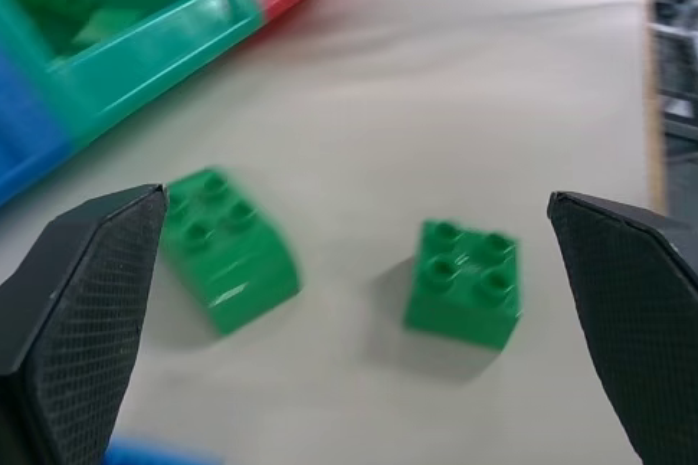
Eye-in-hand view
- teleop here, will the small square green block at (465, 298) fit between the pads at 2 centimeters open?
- no
